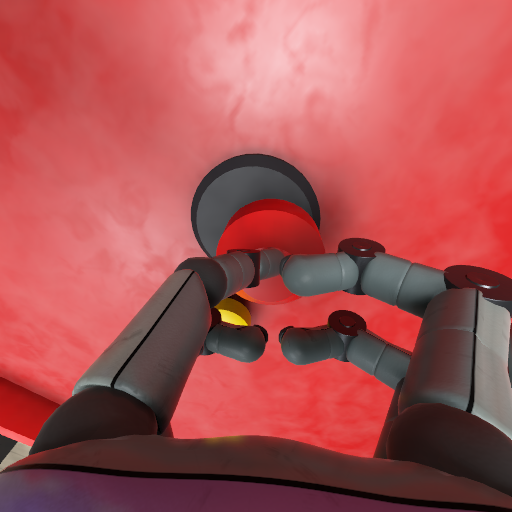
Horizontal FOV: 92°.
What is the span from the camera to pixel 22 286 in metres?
0.277

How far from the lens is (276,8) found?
0.149 m

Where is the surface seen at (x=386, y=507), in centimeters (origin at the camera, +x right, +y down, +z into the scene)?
(1.4, 2.7, 2.7)

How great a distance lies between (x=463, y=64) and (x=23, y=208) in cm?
36.2

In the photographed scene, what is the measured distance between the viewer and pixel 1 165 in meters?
0.210

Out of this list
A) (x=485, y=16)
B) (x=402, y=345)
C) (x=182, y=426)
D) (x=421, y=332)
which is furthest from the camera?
(x=182, y=426)

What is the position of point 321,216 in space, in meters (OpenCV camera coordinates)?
(0.056, -0.034, 0.211)

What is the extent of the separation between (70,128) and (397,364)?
0.854 ft

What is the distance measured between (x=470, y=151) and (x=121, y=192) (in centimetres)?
27.4

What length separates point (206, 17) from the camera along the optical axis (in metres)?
0.154

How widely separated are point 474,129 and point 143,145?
241mm

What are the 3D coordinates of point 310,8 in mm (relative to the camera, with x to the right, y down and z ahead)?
(33, -148, 148)

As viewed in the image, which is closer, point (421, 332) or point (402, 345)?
point (421, 332)

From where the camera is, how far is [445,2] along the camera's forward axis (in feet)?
0.468

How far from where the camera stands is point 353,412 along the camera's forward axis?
13.60 inches

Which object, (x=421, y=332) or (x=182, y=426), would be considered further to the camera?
(x=182, y=426)

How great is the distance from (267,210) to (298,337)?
0.287ft

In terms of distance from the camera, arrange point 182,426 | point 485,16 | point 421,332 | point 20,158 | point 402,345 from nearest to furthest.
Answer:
point 421,332, point 485,16, point 20,158, point 402,345, point 182,426

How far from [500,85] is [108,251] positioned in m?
0.333

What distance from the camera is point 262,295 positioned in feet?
0.568

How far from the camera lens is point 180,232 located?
0.750 ft

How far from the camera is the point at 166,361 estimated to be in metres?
0.052

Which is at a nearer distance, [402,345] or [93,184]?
[93,184]
